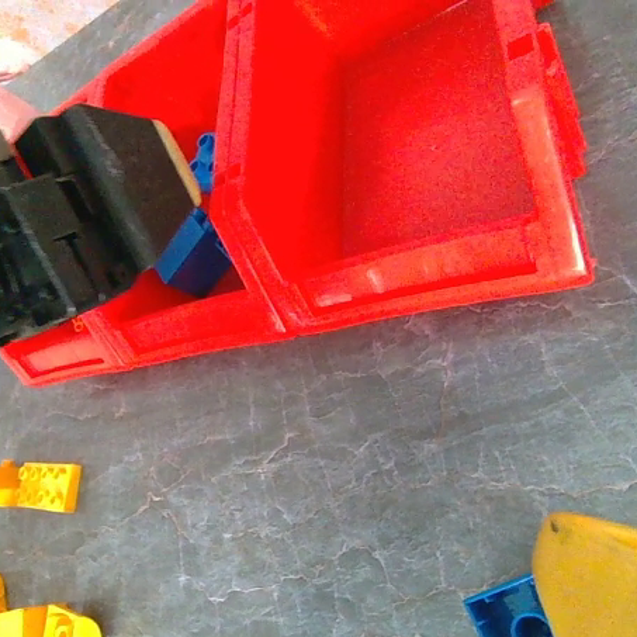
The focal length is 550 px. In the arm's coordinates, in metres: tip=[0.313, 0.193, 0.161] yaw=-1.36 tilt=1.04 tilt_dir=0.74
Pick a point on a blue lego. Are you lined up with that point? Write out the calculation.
Blue lego: pixel (506, 612)
Going straight down, the gripper lands at: (525, 545)
Gap right in the picture ≈ -0.004 m
Gap up in the picture ≈ -0.021 m
Picture right, in the arm's axes = (cos(yaw), sin(yaw)) = (cos(-1.36), sin(-1.36)) = (0.209, -0.978)
Picture up, in the arm's axes = (-sin(yaw), cos(yaw)) = (0.978, 0.209)
Move = gap right * picture right + gap up * picture up = -0.004 * (0.209, -0.978) + (-0.021) * (0.978, 0.209) = (-0.021, 0.000) m
Target = tip + move = (0.313, 0.193) + (-0.021, 0.000) = (0.292, 0.193) m
Distance to move = sqrt((-0.021)^2 + 0.000^2) = 0.021 m
Lined up (within 0.02 m)? 0.021 >= 0.02, so no
